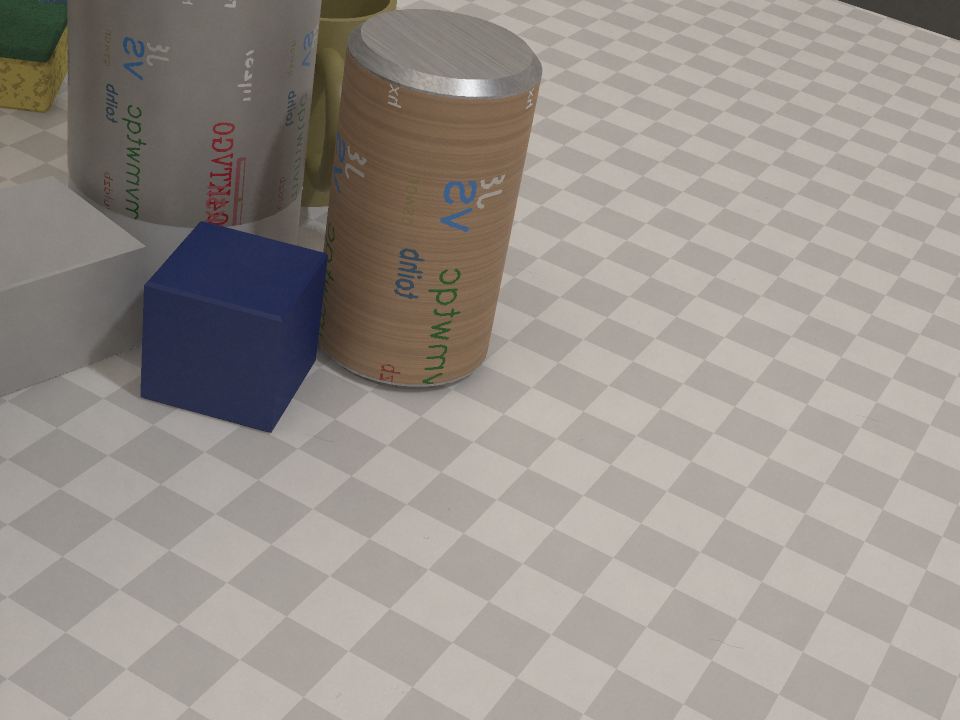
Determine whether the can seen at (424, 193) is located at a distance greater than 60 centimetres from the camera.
No
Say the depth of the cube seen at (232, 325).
About 46.6 centimetres.
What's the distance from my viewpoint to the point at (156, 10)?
It's about 46.7 centimetres away.
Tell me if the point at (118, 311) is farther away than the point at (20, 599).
Yes
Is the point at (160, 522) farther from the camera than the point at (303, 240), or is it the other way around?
The point at (303, 240).
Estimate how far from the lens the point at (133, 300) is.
Depth: 50.2 centimetres.
